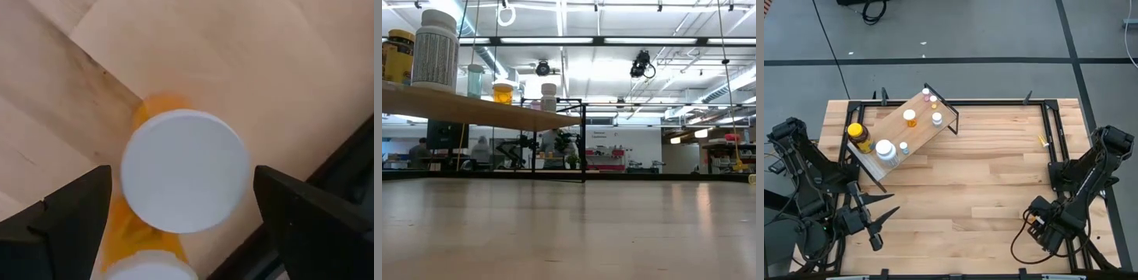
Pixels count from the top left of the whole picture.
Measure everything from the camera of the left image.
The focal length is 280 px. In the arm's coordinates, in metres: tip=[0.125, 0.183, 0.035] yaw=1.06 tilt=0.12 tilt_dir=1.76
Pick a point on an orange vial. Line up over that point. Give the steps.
Orange vial: at (186, 171)
Spot straight below the gripper: (186, 173)
Gap right in the picture ≈ -0.005 m
Gap up in the picture ≈ 0.011 m
Picture right, in the arm's axes = (cos(yaw), sin(yaw)) = (cos(1.06), sin(1.06)) = (0.489, 0.872)
Picture up, in the arm's axes = (-sin(yaw), cos(yaw)) = (-0.872, 0.489)
Move = gap right · picture right + gap up · picture up = -0.005 · (0.489, 0.872) + 0.011 · (-0.872, 0.489) = (-0.012, 0.001) m
Target = tip + move = (0.125, 0.183) + (-0.012, 0.001) = (0.113, 0.184) m
Distance to move = √((-0.012)² + 0.001²) = 0.012 m
Lined up before the move (within 0.02 m)? 0.012 < 0.02, so yes
